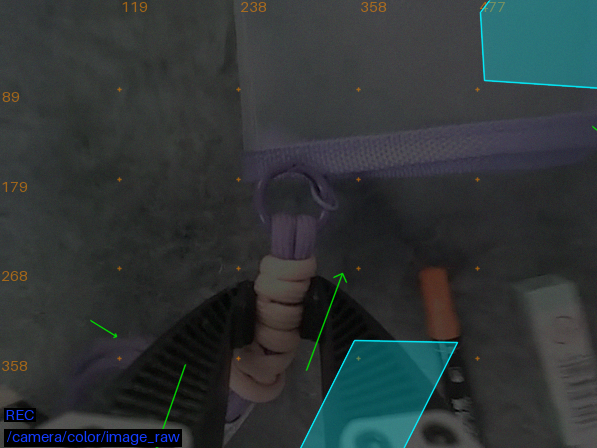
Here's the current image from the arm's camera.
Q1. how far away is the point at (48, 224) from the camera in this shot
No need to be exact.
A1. ~17cm.

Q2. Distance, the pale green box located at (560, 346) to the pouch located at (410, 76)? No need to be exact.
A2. ~11cm.

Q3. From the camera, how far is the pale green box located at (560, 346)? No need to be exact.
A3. ~14cm.

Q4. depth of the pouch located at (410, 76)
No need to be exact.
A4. ~15cm.

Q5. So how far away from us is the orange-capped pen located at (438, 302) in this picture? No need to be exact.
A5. ~15cm.

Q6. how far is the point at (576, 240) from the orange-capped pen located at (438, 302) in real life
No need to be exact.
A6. ~6cm.

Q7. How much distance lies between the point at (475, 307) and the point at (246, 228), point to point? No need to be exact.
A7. ~9cm.

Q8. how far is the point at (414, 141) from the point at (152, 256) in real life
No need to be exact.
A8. ~11cm.

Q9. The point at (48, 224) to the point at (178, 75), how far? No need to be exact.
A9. ~8cm.

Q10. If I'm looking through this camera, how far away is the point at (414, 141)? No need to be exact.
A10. ~14cm.

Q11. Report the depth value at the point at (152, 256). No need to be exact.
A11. ~17cm.

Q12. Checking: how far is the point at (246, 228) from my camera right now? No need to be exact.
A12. ~17cm.

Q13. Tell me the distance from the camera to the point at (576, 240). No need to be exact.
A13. ~16cm.

